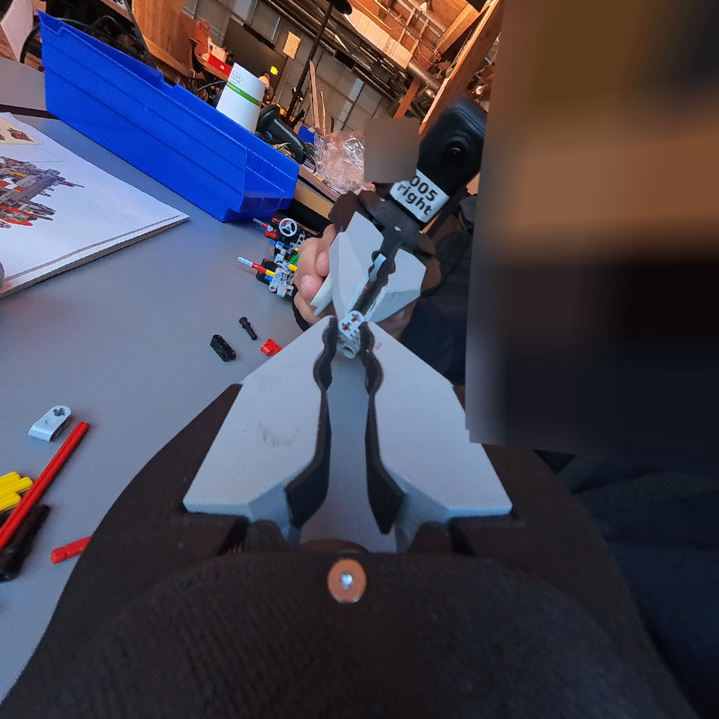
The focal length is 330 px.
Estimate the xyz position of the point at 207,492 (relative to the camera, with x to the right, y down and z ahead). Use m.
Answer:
(-0.031, 0.027, 0.066)

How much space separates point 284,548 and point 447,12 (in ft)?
23.052

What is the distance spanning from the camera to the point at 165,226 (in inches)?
13.22

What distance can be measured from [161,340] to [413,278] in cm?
17.4

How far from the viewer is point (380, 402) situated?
0.297 feet

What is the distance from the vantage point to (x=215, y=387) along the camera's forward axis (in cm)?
21.4

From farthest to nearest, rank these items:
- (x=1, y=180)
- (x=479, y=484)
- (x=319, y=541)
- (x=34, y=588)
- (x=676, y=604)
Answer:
1. (x=1, y=180)
2. (x=676, y=604)
3. (x=319, y=541)
4. (x=34, y=588)
5. (x=479, y=484)

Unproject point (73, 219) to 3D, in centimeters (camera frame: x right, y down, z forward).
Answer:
(-23.2, -11.4, 25.8)

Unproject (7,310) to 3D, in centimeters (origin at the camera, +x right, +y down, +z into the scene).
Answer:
(-19.2, -2.7, 17.4)

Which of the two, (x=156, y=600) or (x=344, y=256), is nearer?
(x=156, y=600)

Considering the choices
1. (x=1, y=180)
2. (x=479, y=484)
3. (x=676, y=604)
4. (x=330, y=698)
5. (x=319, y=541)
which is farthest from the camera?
(x=1, y=180)

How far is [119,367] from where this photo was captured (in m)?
0.185

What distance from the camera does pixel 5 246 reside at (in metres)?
0.199

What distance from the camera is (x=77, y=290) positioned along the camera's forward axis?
21.1 centimetres

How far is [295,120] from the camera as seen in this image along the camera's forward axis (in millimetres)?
4299

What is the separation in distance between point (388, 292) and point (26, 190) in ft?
1.032

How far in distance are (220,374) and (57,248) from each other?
0.147 m

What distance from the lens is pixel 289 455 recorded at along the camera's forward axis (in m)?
0.074

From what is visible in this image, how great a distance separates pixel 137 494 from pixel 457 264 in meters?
1.340

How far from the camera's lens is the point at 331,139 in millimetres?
947

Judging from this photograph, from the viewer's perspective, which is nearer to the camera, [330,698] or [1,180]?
[330,698]

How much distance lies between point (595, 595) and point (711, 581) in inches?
8.94

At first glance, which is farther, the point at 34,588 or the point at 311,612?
the point at 34,588
